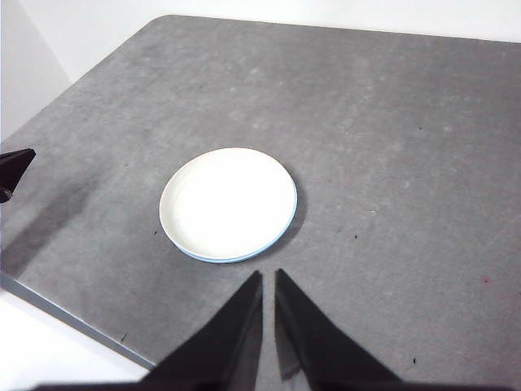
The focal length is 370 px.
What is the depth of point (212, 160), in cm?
61.2
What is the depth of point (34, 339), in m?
0.49
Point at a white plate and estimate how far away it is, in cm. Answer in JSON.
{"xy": [229, 203], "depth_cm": 56.0}
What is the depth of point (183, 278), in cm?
50.7
